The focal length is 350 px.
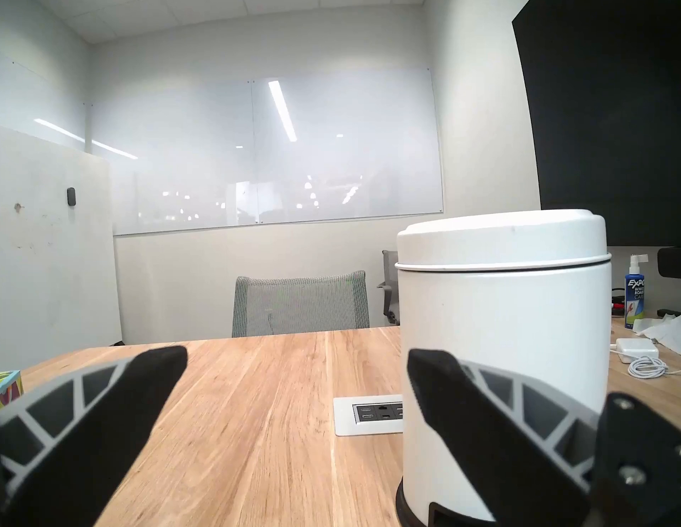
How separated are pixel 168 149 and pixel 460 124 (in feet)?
7.595

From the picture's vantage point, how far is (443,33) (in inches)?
95.51

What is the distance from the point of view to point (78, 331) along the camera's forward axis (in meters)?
2.098

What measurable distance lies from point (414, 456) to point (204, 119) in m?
3.049

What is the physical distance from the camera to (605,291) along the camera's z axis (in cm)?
23.1

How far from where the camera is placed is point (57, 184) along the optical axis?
193.1cm

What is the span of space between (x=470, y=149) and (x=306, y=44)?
1.642 metres

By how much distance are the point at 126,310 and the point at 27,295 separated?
1115mm

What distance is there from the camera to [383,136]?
2.814 m

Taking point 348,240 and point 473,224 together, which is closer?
point 473,224

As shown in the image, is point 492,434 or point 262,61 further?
point 262,61

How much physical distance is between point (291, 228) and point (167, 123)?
1.407 metres

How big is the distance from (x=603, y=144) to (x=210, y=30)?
305.1 cm

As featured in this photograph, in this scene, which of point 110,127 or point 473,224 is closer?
point 473,224

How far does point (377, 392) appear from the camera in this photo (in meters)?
0.591

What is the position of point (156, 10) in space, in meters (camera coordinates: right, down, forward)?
(-1.464, -2.097, 2.389)

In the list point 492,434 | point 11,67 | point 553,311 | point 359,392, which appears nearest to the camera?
point 492,434

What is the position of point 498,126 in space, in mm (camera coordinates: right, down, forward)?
(875, -747, 1870)

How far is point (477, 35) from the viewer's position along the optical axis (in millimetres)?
1940

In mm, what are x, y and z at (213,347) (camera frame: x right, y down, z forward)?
(-345, 231, 915)

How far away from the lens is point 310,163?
279.2cm

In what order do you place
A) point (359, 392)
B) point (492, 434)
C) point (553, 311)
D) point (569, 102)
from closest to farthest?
1. point (492, 434)
2. point (553, 311)
3. point (359, 392)
4. point (569, 102)

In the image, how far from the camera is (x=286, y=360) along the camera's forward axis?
30.90 inches
